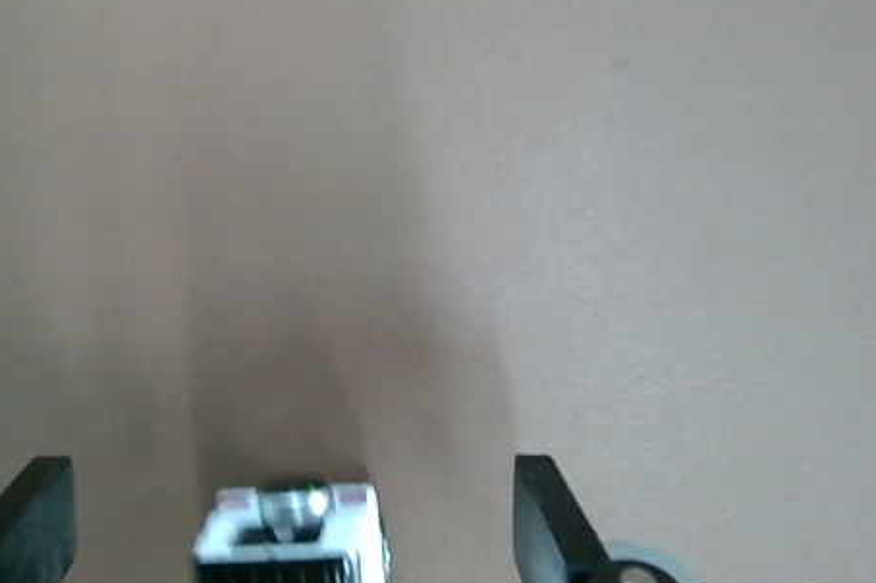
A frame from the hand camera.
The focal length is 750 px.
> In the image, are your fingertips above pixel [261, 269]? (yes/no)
no
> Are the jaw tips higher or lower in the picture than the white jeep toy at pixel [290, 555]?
higher
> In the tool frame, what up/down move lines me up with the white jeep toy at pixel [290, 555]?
down by 28 mm
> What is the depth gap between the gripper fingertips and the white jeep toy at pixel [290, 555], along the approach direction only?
13 mm
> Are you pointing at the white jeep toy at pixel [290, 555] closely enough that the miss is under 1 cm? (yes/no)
no
